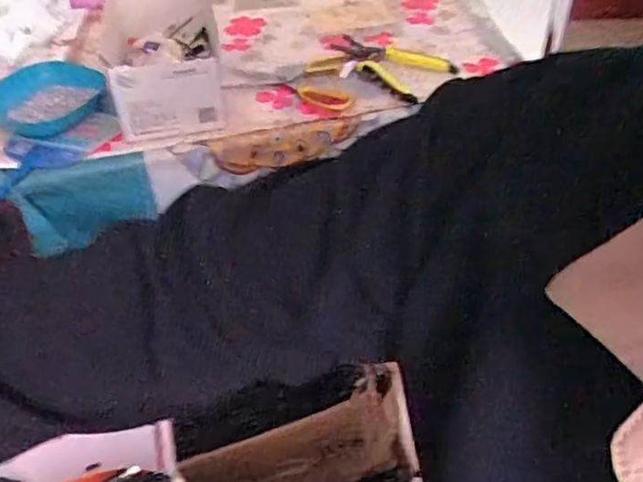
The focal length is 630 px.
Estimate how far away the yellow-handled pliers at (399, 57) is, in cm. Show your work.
Edge pixels: (328, 44), (458, 74)
Real size parallel to the image plane ~ 17.6 cm
Size in the image = sqrt((458 - 328)**2 + (74 - 44)**2) = 133 px
Depth = focal length * real size / size in the image = 630 * 17.6 / 133 = 83.4 cm
